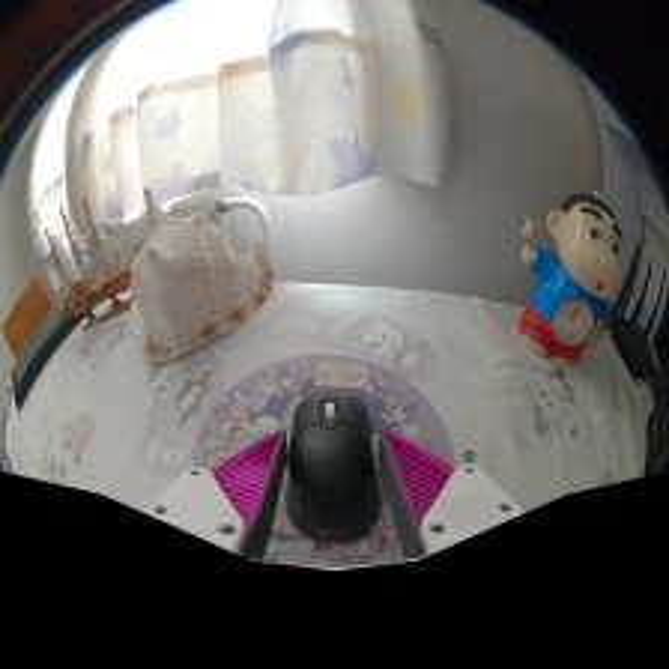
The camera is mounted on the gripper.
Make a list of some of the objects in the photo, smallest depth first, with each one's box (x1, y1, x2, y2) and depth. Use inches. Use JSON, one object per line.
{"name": "round purple mouse pad", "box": [191, 355, 454, 567], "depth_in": 9.1}
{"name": "large conch seashell", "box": [131, 188, 272, 361], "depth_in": 9.7}
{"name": "white pipe", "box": [212, 194, 281, 278], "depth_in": 19.2}

